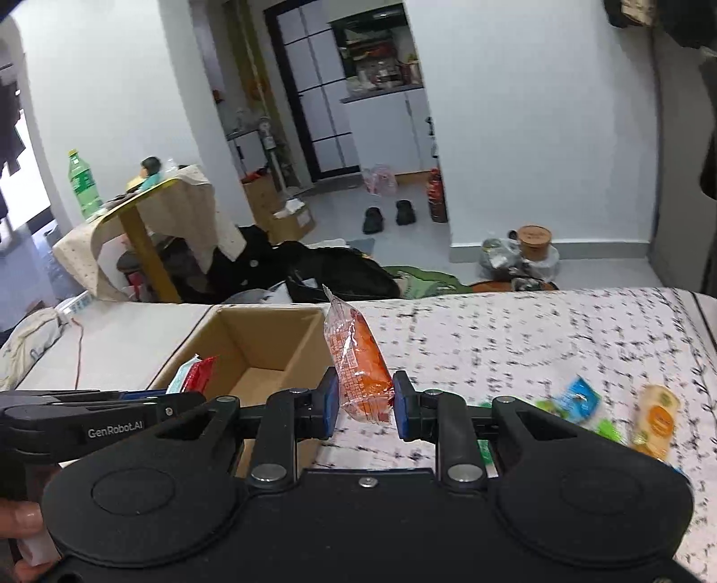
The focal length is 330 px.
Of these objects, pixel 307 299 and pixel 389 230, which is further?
pixel 389 230

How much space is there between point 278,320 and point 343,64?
9.731 ft

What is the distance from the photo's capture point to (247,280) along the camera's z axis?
60.11 inches

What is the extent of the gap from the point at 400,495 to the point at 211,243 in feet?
4.572

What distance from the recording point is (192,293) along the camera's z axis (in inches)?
60.45

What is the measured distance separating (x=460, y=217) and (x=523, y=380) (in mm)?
1126

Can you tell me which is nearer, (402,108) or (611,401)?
(611,401)

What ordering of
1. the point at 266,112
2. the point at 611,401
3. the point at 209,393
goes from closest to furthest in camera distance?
1. the point at 611,401
2. the point at 209,393
3. the point at 266,112

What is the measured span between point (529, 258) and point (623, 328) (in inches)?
36.83

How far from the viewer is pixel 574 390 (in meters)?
0.254

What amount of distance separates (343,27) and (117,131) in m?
1.951

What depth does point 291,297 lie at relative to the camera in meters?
1.174

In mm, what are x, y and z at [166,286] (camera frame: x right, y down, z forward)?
(-714, -33, 1032)

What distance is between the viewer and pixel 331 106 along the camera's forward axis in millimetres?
2769

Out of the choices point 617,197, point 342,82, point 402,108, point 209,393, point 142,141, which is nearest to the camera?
point 209,393

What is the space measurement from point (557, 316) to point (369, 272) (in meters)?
0.924

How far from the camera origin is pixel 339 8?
1.876m

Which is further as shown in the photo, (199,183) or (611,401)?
(199,183)

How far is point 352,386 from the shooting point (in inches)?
5.11

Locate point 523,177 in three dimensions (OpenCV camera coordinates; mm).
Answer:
(597, -459, 1141)

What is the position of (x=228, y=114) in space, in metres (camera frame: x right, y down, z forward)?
(-1.285, -1.661, 2.550)

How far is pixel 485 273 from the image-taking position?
128.1 centimetres

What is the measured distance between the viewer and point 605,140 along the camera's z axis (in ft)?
3.034
